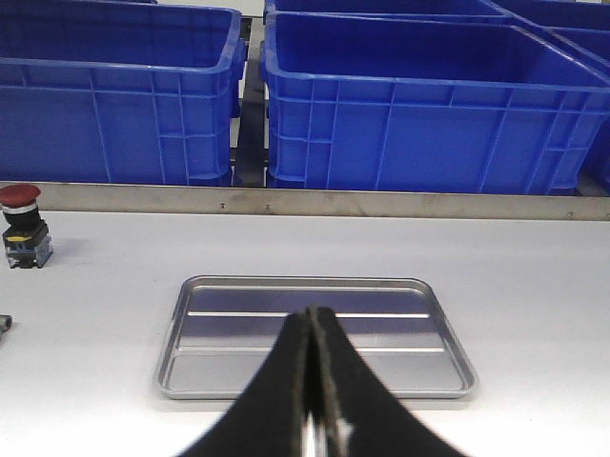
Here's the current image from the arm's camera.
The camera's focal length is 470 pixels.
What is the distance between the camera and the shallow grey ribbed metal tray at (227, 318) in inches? 16.1
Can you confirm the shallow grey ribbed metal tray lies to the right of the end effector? no
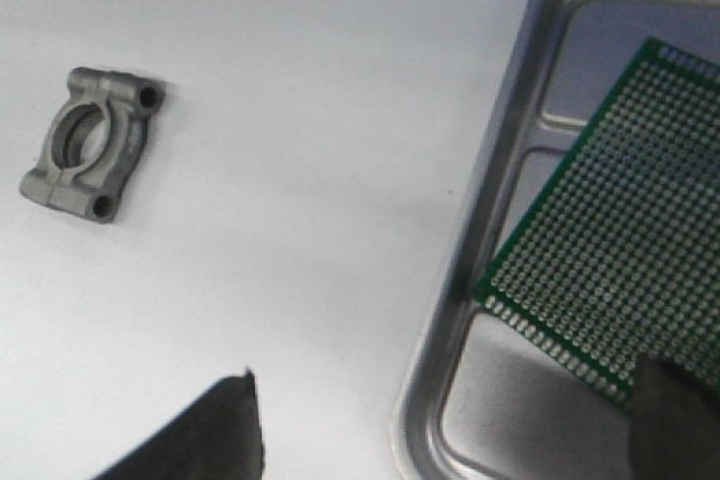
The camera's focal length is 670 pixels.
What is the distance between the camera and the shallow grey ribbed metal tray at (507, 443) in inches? 6.4
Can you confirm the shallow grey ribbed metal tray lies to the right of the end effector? yes
